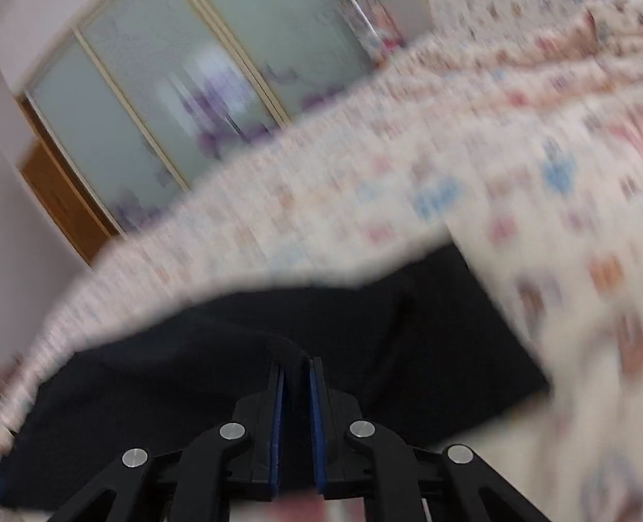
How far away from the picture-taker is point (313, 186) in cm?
54.2

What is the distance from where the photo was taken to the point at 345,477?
0.192 feet

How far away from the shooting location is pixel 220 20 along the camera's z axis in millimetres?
1616

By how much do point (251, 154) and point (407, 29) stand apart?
4.292ft

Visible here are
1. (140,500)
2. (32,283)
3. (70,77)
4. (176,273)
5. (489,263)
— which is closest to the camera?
(140,500)

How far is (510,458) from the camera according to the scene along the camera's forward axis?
0.100 m

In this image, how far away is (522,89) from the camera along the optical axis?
0.379 m

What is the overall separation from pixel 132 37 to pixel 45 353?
2149 millimetres

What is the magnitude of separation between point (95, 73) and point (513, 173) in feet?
8.722

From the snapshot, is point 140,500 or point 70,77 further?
point 70,77

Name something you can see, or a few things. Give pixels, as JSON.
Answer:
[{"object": "pants", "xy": [246, 360]}]

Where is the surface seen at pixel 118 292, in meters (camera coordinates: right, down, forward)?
(-0.564, 0.079, 0.757)

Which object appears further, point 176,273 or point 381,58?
point 381,58

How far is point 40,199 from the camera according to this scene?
2529 mm

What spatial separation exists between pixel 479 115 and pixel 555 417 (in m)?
0.434

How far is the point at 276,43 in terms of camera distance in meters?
1.760

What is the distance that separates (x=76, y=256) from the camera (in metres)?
2.915

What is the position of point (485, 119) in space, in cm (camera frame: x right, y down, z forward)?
(23.5, -20.5, 37.9)
